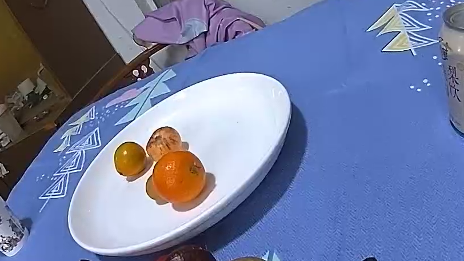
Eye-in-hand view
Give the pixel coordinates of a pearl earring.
Not found
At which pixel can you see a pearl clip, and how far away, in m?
Not found
Where in the image do you see the white oval plate, and how far from the camera (in m)?
(256,133), 0.35 meters
